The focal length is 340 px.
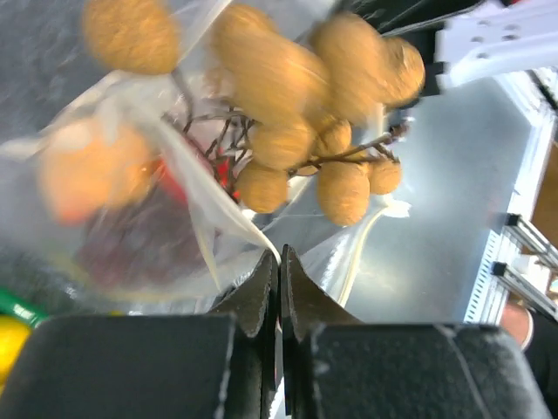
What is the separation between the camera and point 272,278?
0.11m

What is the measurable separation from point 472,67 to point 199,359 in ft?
1.38

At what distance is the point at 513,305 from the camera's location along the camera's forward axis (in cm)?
75.2

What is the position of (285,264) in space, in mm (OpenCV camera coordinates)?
(1, 19, 120)

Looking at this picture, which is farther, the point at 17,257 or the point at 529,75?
the point at 529,75

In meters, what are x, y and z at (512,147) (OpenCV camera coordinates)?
(0.499, -0.139, 0.739)

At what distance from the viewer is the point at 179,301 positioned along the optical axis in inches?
15.32

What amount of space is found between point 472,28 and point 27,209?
1.569ft

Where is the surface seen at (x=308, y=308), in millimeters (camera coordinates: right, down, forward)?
(6, 23, 82)

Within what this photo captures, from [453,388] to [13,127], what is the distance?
15.63 inches

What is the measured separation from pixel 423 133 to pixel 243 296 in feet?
1.92

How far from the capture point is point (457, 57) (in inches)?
14.16

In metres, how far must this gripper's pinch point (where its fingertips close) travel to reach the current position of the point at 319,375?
0.12

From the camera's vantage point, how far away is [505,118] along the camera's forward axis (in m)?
0.72

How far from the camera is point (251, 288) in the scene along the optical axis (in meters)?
0.10

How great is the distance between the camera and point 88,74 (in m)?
0.34

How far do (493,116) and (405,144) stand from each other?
0.906 feet

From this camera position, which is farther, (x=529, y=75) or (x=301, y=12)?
(x=529, y=75)

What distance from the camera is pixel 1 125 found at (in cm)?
30.7

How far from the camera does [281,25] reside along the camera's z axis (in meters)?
0.45

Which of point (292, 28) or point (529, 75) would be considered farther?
point (529, 75)

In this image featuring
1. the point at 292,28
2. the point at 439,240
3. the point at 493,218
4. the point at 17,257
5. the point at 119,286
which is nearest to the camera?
the point at 17,257

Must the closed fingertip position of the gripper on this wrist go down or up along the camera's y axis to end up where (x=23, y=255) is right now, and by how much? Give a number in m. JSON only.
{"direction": "down", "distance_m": 0.023}

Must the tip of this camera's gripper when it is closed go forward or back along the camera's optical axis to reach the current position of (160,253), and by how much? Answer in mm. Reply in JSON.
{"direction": "forward", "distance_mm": 225}

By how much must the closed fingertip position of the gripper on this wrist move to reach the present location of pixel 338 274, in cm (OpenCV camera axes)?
(8.2, 7.5, 35.3)

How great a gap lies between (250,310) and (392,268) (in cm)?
51.8

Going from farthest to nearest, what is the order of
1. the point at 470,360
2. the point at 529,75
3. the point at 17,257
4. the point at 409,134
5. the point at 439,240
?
the point at 529,75
the point at 439,240
the point at 409,134
the point at 17,257
the point at 470,360
